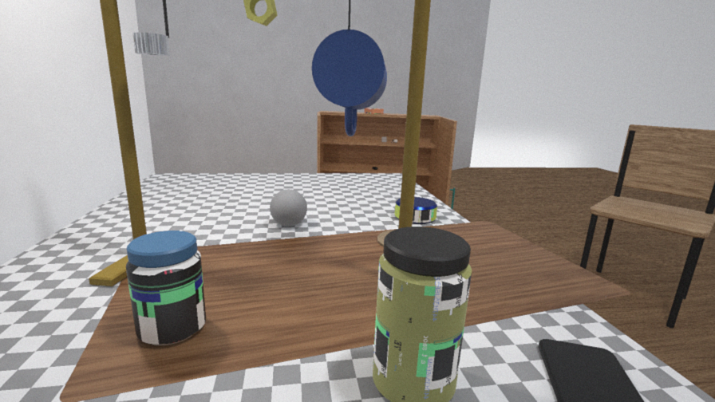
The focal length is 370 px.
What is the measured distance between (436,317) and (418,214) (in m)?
0.46

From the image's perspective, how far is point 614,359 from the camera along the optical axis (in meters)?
0.35

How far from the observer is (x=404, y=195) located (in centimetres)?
46.6

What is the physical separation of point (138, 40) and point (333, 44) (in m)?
0.22

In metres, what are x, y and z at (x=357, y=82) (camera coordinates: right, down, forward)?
(0.000, -0.140, 0.437)

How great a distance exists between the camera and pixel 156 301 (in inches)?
13.37

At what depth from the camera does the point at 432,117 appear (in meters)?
2.13

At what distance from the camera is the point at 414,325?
0.886ft

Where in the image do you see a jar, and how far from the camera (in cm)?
(420, 314), 26.7 cm

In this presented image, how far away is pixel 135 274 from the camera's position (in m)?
0.33

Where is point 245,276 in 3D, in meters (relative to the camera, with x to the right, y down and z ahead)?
(-0.151, 0.101, 0.499)

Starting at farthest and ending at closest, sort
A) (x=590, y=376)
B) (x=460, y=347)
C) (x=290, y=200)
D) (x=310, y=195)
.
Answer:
(x=310, y=195) > (x=290, y=200) > (x=590, y=376) > (x=460, y=347)

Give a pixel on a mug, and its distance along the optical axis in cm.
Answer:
(349, 72), 43.5 cm

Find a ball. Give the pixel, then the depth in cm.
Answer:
(288, 207), 65.2 cm

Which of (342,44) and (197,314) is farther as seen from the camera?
(342,44)

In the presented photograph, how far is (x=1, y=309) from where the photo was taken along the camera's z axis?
1.336 feet

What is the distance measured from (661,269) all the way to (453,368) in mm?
2648

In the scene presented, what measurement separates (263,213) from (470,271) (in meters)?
0.55

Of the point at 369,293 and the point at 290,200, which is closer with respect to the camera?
the point at 369,293

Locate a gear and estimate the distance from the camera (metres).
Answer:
(151, 44), 0.426 metres

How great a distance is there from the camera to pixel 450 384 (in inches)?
11.56
